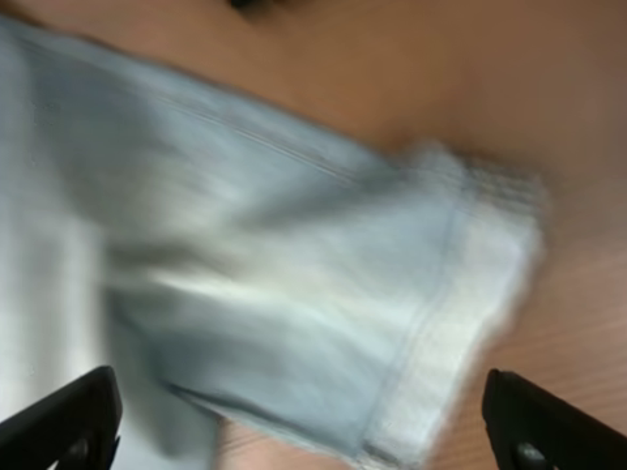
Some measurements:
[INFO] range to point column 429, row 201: 224 millimeters.
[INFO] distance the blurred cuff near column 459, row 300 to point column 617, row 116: 117 millimeters.
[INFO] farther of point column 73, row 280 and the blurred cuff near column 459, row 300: Point column 73, row 280.
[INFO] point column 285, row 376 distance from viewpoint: 262 millimeters.
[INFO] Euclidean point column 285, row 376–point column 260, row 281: 63 millimeters.
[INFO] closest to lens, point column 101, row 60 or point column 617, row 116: Point column 617, row 116.
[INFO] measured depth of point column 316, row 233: 240 millimeters.
